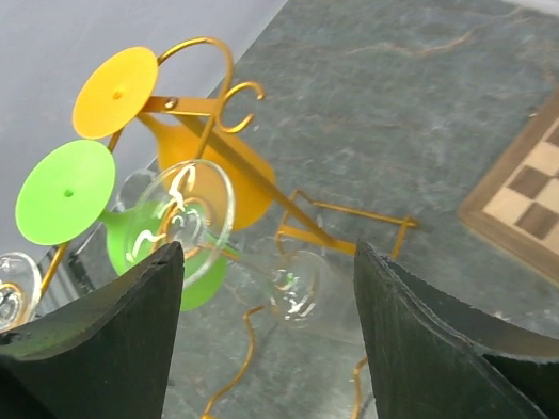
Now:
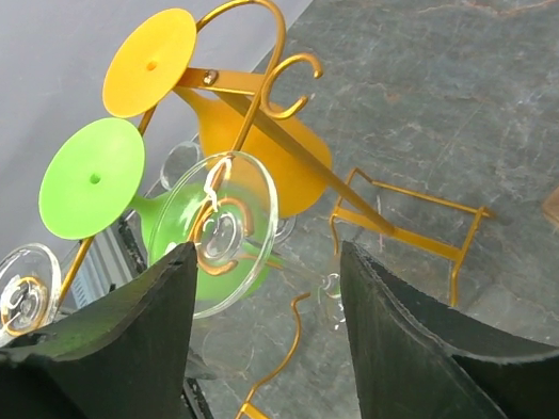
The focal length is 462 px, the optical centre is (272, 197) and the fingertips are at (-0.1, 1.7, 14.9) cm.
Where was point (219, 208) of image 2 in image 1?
[184, 206]
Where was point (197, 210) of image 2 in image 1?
[165, 210]
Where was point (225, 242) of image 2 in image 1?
[190, 233]
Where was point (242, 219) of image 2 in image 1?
[205, 213]
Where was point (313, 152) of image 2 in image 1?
[260, 170]
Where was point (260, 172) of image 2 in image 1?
[219, 174]
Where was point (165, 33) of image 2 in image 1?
[129, 67]
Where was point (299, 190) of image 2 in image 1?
[248, 204]
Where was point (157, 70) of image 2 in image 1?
[123, 99]
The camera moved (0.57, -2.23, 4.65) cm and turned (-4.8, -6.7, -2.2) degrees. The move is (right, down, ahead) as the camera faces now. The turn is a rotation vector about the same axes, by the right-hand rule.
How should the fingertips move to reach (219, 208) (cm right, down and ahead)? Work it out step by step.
Match in image 1: (184, 206)
Lens distortion: small
Without the rotation = (184, 206) rotated by (4.8, 6.7, 2.2) degrees = (239, 165)
Parallax in y = 165 - 208 = -43 px
Pixels from centre = 165 - 197 = -32 px
Depth = (focal length * move down - pixels from centre * move ahead) / parallax = (462 * (-2.23) - (-32) * 4.65) / (-43) = (-1030.26 - (-148.8)) / (-43) = -881.46 / (-43) = 20.5 cm
Right of the camera = (x - centre x) * depth / focal length = (219 - 272) * 20.5 / 462 = -2.4 cm
Down from the camera = (y - centre y) * depth / focal length = (208 - 197) * 20.5 / 462 = 0.5 cm
From the fingertips = (right, down, depth) - fingertips = (-2.4, 0.5, 20.5) - (-0.1, 1.7, 14.9) = (-2.3, -1.2, 5.6) cm
Between the fingers? no
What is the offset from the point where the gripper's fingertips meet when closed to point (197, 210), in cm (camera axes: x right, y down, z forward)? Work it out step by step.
Match in image 1: (165, 210)
Lens distortion: small
Without the rotation = (165, 210) rotated by (4.8, 6.7, 2.2) degrees = (221, 168)
Parallax in y = 168 - 210 = -42 px
Pixels from centre = 168 - 197 = -29 px
Depth = (focal length * move down - pixels from centre * move ahead) / parallax = (462 * (-2.23) - (-29) * 4.65) / (-42) = (-1030.26 - (-134.85)) / (-42) = -895.41 / (-42) = 21.3 cm
Right of the camera = (x - centre x) * depth / focal length = (197 - 272) * 21.3 / 462 = -3.5 cm
Down from the camera = (y - centre y) * depth / focal length = (210 - 197) * 21.3 / 462 = 0.6 cm
From the fingertips = (right, down, depth) - fingertips = (-3.5, 0.6, 21.3) - (-0.1, 1.7, 14.9) = (-3.4, -1.1, 6.4) cm
Between the fingers? no
